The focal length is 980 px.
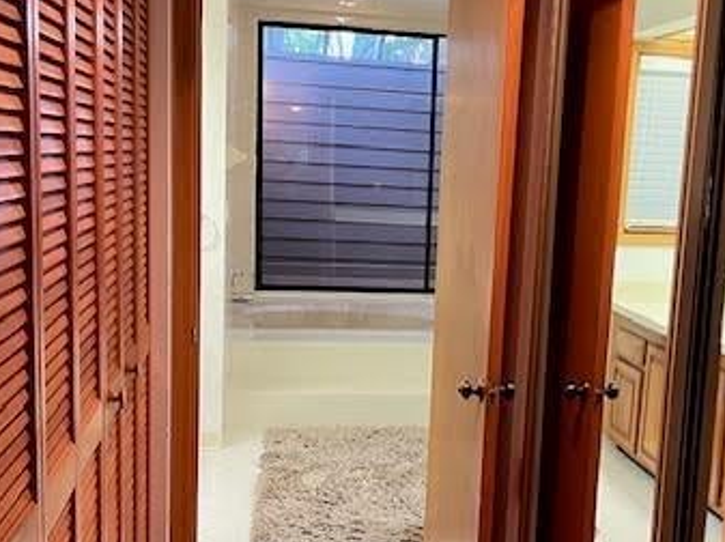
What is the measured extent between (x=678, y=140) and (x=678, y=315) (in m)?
0.35

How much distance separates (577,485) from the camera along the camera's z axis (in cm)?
217

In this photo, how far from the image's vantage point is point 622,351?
6.30 ft

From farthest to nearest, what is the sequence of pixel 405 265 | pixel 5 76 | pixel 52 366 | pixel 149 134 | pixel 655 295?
pixel 405 265 → pixel 149 134 → pixel 655 295 → pixel 52 366 → pixel 5 76

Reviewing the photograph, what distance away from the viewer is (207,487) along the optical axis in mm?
4044

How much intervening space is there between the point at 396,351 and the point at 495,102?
3.46 m

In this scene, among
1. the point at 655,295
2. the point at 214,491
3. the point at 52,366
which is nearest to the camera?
the point at 52,366

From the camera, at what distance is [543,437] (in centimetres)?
231

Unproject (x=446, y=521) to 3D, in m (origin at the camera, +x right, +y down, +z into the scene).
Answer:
(0.22, 0.66, 2.54)

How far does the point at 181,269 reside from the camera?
268 cm

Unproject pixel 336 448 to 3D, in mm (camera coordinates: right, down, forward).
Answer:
(-118, 837, 4609)

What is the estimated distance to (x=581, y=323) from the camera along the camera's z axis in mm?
2129

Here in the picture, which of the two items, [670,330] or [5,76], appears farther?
[670,330]

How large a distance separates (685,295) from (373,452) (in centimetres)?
318

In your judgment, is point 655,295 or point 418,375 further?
point 418,375

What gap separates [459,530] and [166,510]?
854mm

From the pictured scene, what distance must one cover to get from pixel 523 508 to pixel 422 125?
422 centimetres

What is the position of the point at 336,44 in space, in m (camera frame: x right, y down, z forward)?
(-0.14, -1.37, 6.05)

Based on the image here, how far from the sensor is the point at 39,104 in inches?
55.5

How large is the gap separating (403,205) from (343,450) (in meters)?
2.18

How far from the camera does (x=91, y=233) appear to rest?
1.80m

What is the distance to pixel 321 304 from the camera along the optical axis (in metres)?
6.03

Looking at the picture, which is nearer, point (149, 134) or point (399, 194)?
point (149, 134)
